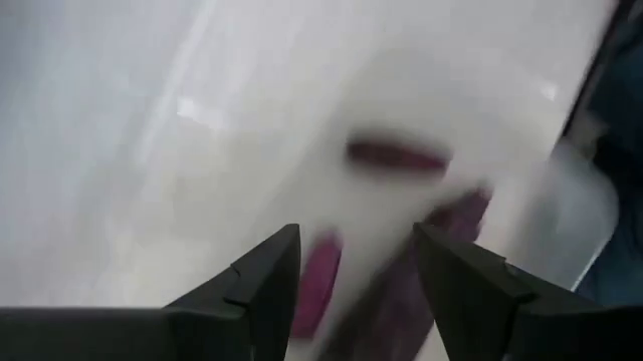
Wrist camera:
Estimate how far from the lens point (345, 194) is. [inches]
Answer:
around 7.2 inches
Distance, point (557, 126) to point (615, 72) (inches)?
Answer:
around 2.1 inches
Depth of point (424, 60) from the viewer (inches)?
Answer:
around 7.3 inches
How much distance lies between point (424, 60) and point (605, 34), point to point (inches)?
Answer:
around 5.1 inches
